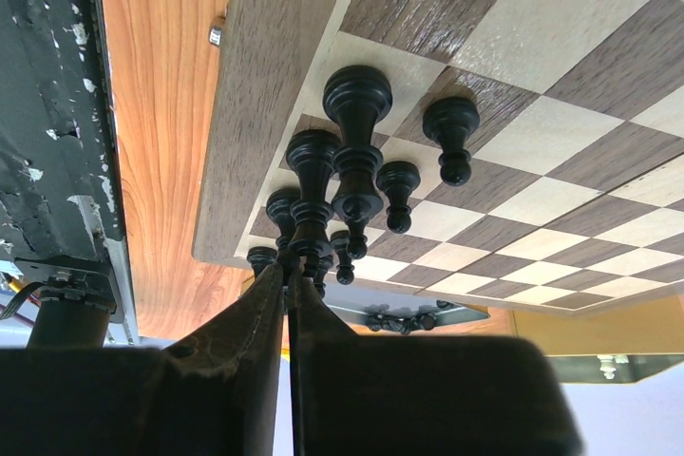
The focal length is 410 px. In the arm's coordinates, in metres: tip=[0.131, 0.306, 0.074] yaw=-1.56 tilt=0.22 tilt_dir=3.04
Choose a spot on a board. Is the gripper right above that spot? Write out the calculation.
Board: pixel (569, 57)
Where the gripper would land: (289, 200)
Offset right in the picture: about 0.073 m
Offset up in the picture: about 0.070 m
Picture right, in the arm's axes = (cos(yaw), sin(yaw)) = (cos(-1.56), sin(-1.56)) = (0.011, -1.000)
Picture up, in the arm's axes = (-sin(yaw), cos(yaw)) = (1.000, 0.011)
Move = offset right * picture right + offset up * picture up = 0.073 * (0.011, -1.000) + 0.070 * (1.000, 0.011) = (0.071, -0.072) m
Goal = tip + move = (0.131, 0.306) + (0.071, -0.072) = (0.202, 0.234) m
Distance to move = sqrt(0.071^2 + (-0.072)^2) = 0.101 m
Lined up (within 0.02 m)? 0.101 >= 0.02, so no
